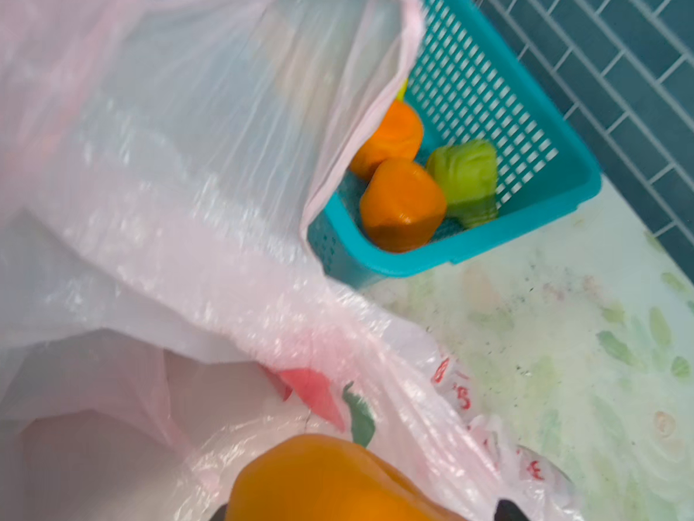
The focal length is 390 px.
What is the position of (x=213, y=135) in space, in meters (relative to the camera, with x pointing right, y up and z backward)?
(-0.038, 0.033, -0.117)

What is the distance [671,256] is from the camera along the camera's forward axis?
559 millimetres

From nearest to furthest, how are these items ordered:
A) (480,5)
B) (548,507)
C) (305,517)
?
(305,517), (548,507), (480,5)

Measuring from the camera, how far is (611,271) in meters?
0.452

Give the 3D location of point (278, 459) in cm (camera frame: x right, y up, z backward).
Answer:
(-1.5, -4.1, -8.4)

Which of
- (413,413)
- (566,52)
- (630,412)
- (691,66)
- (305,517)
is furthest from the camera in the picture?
(566,52)

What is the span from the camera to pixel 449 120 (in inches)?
16.98

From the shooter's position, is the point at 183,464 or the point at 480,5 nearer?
the point at 183,464

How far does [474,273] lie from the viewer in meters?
0.383

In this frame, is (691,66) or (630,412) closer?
(630,412)

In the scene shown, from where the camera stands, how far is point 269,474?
0.081 metres

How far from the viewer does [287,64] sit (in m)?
0.114

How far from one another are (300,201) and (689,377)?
1.642ft

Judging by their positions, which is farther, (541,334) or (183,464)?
(541,334)

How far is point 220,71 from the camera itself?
10.9 cm

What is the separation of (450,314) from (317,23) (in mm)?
283

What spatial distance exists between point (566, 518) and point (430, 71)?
0.406 m

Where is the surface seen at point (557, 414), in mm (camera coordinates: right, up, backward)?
(188, -129, -334)

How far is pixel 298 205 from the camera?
0.135 metres

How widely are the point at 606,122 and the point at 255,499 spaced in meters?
0.696

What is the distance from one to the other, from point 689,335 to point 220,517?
0.562 metres

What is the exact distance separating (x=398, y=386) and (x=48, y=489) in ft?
0.663

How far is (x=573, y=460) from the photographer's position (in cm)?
31.6
